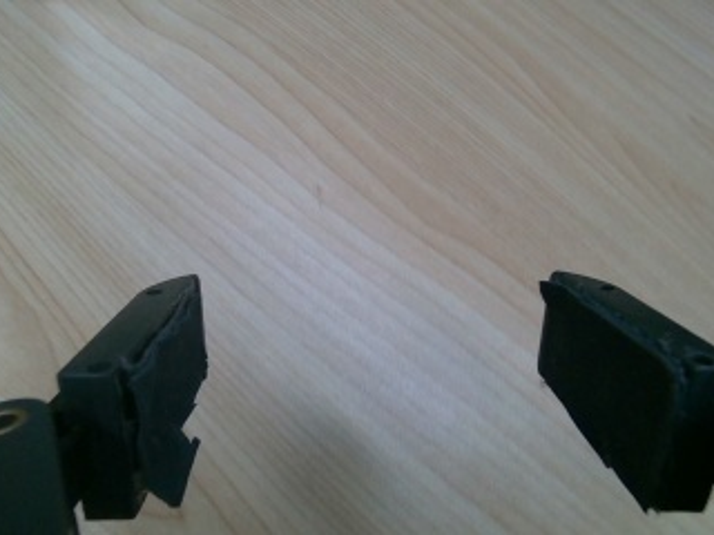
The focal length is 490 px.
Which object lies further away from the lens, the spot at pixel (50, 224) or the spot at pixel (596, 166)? the spot at pixel (596, 166)
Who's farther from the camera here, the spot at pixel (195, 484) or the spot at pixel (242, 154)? the spot at pixel (242, 154)
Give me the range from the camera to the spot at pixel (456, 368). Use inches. 6.2 in
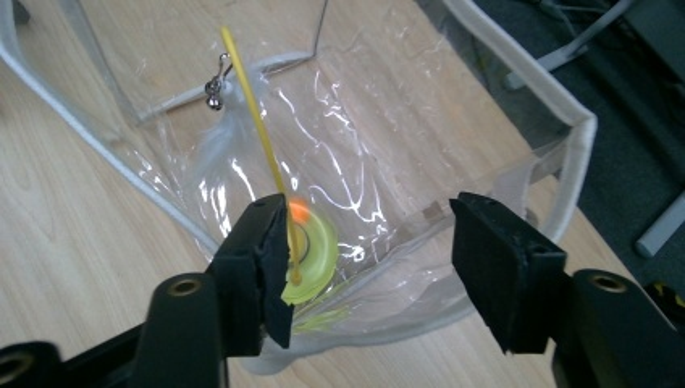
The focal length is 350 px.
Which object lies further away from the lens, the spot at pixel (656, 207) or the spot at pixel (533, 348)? the spot at pixel (656, 207)
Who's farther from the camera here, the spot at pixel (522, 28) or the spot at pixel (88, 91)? the spot at pixel (522, 28)
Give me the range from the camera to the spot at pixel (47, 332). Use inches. 10.3 in
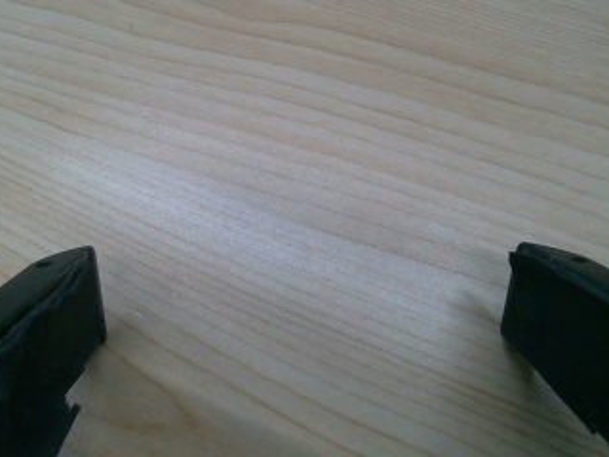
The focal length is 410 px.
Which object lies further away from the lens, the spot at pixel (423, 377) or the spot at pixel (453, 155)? the spot at pixel (453, 155)
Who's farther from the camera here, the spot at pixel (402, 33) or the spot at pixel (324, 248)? the spot at pixel (402, 33)
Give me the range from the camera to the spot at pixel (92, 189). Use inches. 4.3 in
